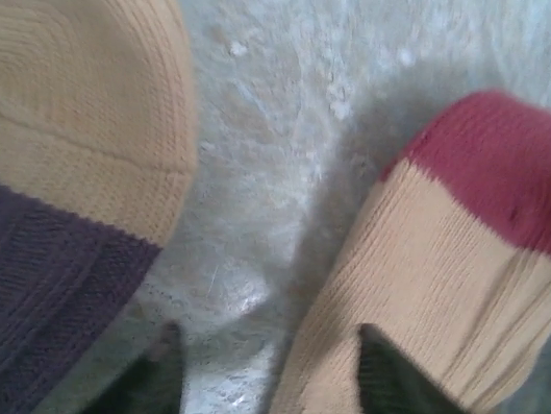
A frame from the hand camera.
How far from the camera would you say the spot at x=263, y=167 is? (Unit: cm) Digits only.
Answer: 9.8
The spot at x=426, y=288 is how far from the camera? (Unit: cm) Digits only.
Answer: 11.1
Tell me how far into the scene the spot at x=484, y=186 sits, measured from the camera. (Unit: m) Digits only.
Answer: 0.106
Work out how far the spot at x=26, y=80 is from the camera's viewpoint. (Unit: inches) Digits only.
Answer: 2.7
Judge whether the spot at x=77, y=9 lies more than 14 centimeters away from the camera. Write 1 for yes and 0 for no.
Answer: 0
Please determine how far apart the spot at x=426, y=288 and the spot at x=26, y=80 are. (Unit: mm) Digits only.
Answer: 103
